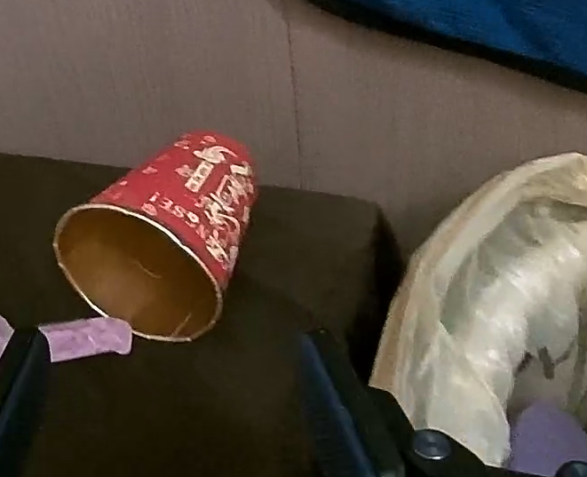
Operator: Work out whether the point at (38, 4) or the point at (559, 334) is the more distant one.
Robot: The point at (38, 4)
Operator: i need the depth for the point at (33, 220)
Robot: 0.279 m
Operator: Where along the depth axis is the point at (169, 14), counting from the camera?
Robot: 0.243 m
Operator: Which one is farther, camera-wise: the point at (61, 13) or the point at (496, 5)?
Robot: The point at (61, 13)
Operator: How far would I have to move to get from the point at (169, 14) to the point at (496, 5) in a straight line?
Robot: 0.152 m
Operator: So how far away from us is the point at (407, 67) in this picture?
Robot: 0.232 m
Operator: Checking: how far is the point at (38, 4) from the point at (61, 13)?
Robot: 0.016 m
